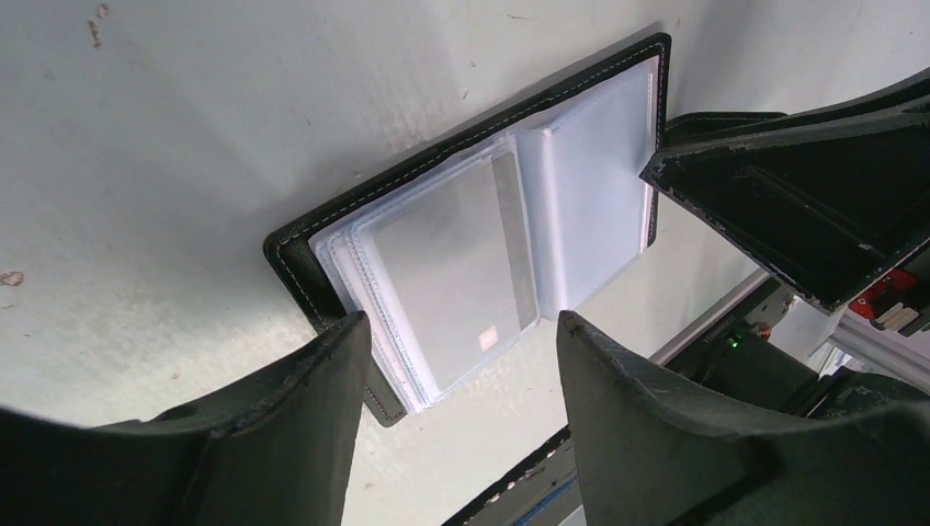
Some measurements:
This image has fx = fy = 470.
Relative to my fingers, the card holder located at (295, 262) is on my left.
